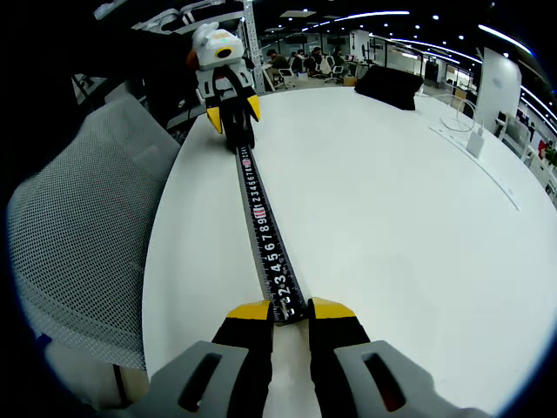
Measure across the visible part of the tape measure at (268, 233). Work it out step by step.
Actual size ~ 2.6 cm
Edges: (251, 239), (278, 230)
Size in pixels = sqrt((278 - 251)**2 + (239 - 230)**2) = 28 px
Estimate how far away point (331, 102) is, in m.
0.435
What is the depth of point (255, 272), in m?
0.148
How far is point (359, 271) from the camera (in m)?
0.136
